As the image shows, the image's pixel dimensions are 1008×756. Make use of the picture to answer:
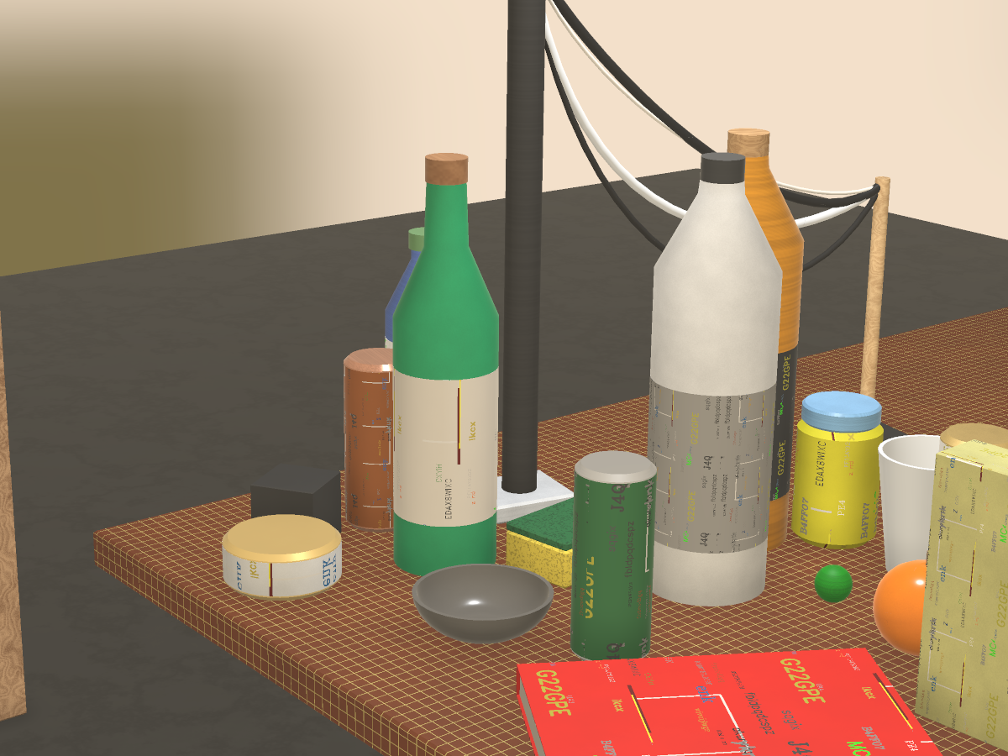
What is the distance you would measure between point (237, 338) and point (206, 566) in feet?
12.890

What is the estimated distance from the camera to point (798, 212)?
692.9cm

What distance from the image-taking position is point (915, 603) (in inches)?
50.43

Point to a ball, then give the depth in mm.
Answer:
[833,583], 1379 mm

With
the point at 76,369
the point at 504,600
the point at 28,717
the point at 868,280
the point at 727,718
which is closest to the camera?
the point at 727,718

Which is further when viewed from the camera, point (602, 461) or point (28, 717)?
point (28, 717)

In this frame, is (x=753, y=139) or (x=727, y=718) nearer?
(x=727, y=718)

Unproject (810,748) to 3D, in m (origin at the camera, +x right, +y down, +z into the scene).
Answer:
(0.177, 0.214, 1.141)

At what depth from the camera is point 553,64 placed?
4.833ft

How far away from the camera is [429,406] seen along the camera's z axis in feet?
4.557

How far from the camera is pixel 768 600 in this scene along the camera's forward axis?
1.397 meters

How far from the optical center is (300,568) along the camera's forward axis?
4.517 feet

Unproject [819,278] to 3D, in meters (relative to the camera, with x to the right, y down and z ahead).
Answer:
(0.964, -0.304, 6.033)

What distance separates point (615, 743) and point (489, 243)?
5320 mm

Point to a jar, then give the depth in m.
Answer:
(837,469), 1.465 m

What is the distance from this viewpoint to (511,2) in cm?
144.3

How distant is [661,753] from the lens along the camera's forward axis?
3.715 feet

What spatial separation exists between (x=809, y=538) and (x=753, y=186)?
274 mm

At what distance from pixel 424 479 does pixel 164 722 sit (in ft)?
6.303
